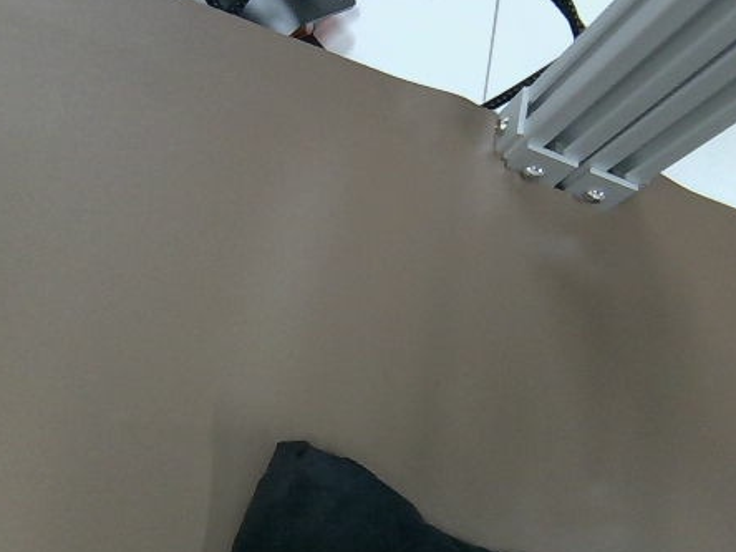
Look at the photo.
Question: What's the depth of pixel 292,63 in this frame?
Answer: 330 millimetres

Question: What depth would a depth sensor at the camera report for pixel 252,440?
Answer: 273 millimetres

Question: Between pixel 272,451 and pixel 614,305, which is nearer the lens?
Answer: Pixel 272,451

Question: For this image, determine the depth of pixel 665,2.
Answer: 257 millimetres

Question: Compared with pixel 176,383, is pixel 463,57 farther from the camera?
Answer: Yes

